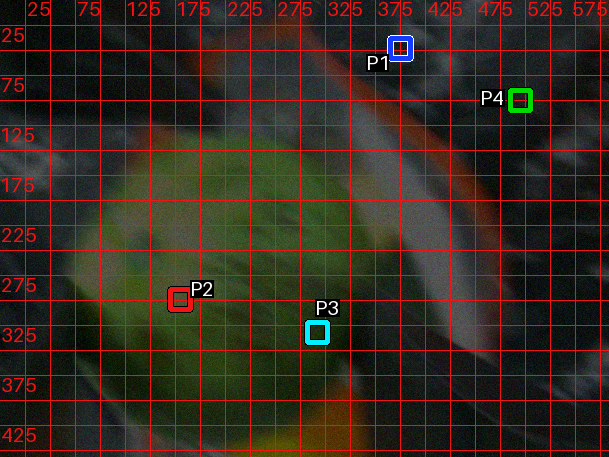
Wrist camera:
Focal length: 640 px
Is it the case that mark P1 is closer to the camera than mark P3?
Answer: No.
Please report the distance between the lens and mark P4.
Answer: 17.5 inches.
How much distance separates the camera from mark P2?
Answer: 4.9 inches.
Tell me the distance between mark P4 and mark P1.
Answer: 3.6 inches.
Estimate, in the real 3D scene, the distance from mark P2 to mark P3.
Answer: 1.1 inches.
